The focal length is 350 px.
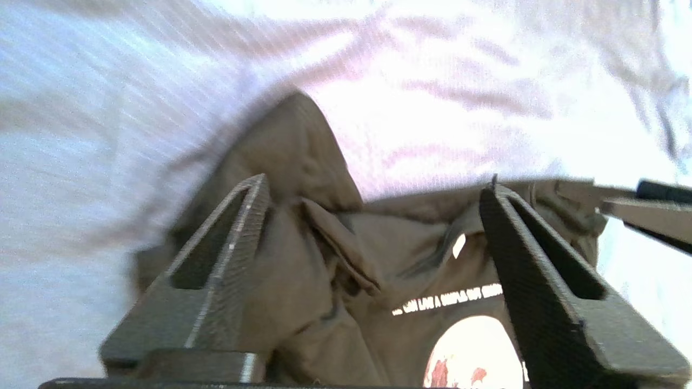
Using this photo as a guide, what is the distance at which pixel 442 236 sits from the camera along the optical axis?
306 mm

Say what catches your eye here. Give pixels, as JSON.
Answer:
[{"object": "shirt", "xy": [324, 270]}]

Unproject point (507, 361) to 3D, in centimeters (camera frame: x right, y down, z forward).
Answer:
(15.2, 15.3, 32.7)

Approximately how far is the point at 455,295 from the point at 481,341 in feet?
0.17

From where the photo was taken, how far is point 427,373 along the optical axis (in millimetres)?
283

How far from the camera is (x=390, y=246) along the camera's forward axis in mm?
273

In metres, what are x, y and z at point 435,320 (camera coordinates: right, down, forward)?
(0.075, 0.102, 0.295)

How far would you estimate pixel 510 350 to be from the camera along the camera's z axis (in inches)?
12.99

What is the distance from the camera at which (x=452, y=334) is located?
0.989 ft

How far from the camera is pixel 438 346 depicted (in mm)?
292

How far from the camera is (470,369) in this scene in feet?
1.00

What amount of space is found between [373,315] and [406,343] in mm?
40

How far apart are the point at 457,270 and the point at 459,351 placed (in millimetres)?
70

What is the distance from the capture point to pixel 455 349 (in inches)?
11.83
